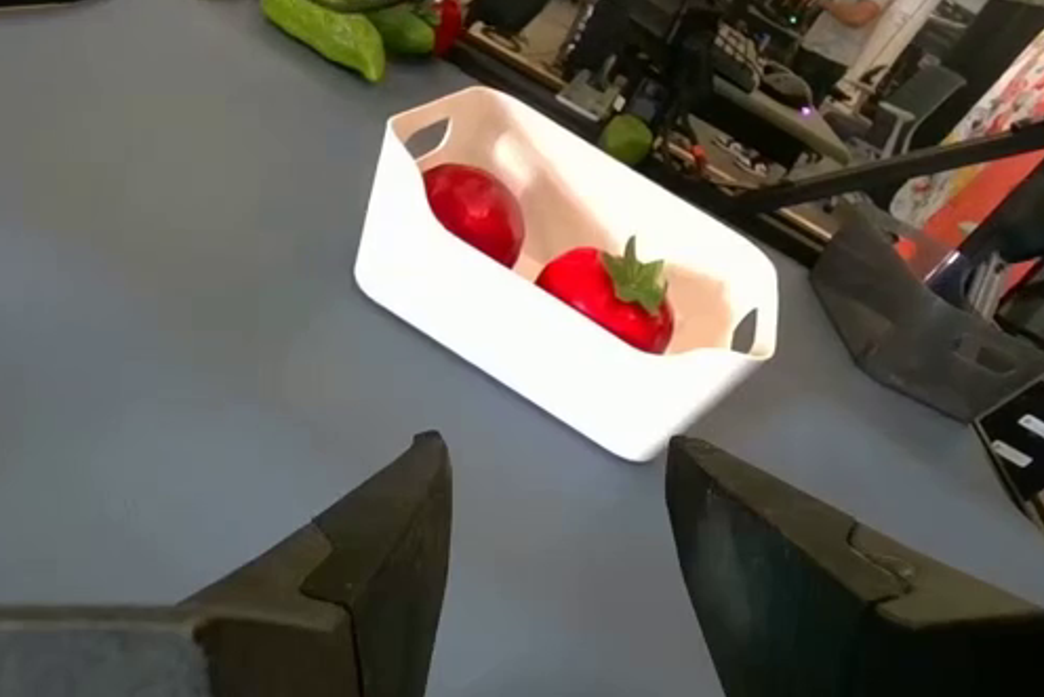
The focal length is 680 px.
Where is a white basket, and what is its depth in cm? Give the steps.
Pixel: (624, 392)
Edge pixels: (378, 158), (737, 382)
Size in pixels = sqrt((737 - 378)**2 + (382 - 158)**2) = 423 px
True size ~ 17.7 cm
Distance from the camera = focal length * true size / size in pixels = 680 * 17.7 / 423 = 28.5 cm
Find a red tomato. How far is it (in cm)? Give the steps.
Pixel: (609, 285)
Edge pixels: (569, 252), (672, 318)
Size in pixels = sqrt((672 - 569)**2 + (318 - 252)**2) = 122 px
True size ~ 6.0 cm
Distance from the camera = focal length * true size / size in pixels = 680 * 6.0 / 122 = 33.4 cm
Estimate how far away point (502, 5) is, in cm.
55.5
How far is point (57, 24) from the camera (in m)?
0.396
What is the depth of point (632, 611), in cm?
24.8
